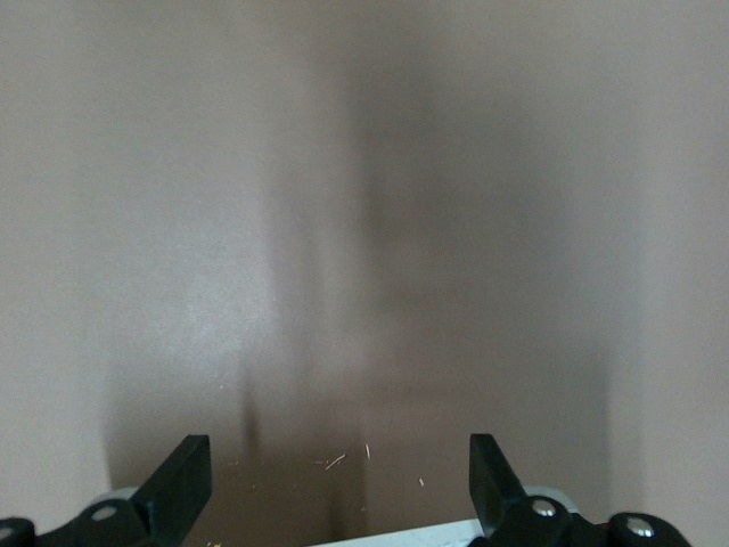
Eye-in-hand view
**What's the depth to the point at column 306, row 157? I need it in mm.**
Approximately 288 mm

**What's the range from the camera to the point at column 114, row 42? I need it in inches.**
Approximately 10.5 in

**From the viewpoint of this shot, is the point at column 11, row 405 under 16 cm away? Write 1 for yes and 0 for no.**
0

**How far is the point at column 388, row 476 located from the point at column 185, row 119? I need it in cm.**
Approximately 27.8 cm

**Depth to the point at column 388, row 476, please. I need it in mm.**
Approximately 315 mm

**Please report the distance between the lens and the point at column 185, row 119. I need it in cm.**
Approximately 27.6 cm

